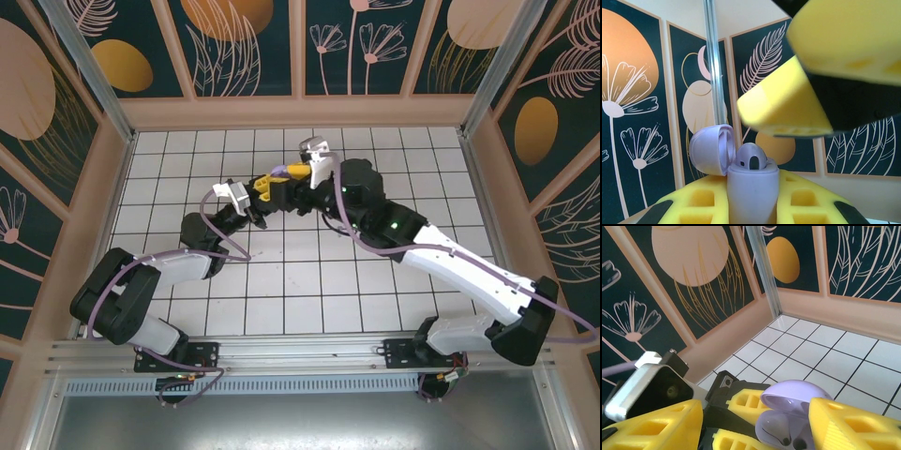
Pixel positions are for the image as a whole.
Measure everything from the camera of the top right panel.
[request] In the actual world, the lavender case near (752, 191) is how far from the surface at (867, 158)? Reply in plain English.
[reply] The straight-line distance between the lavender case near (752, 191) and the surface at (867, 158) is 70.3 cm.
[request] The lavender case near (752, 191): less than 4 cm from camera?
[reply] No.
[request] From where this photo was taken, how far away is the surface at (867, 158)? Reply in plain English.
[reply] The distance between the camera and the surface at (867, 158) comes out to 62.6 cm.
